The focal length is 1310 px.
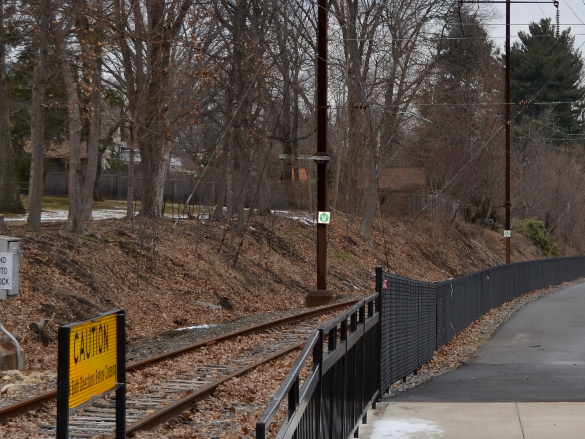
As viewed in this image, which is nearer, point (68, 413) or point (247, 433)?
point (68, 413)

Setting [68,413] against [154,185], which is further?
[154,185]

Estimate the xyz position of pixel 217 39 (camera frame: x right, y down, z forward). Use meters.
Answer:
(-2.29, -5.51, 39.93)

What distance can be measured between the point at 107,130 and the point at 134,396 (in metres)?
38.7

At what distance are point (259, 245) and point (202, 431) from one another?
97.5 ft

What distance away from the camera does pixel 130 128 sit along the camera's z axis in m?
33.5

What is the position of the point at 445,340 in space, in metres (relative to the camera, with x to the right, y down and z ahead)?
(2.74, 2.16, 23.53)

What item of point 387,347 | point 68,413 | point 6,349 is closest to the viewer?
point 68,413

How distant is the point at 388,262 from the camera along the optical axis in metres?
49.1

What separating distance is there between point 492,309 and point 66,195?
116 feet

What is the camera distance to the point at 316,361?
850 centimetres

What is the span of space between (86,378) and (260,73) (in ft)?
104

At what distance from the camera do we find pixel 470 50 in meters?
65.3

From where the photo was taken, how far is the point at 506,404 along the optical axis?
13.4m

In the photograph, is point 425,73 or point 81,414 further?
point 425,73

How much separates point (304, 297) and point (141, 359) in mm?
16766

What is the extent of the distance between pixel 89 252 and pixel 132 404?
53.0 feet

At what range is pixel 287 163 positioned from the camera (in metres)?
66.7

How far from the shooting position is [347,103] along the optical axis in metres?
51.0

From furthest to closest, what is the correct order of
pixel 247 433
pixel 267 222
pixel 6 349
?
pixel 267 222 > pixel 6 349 > pixel 247 433

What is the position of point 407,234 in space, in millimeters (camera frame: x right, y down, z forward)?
(5086, 638, 57915)

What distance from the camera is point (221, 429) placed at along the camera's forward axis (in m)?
13.1

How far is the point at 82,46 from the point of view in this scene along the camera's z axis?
30463 mm
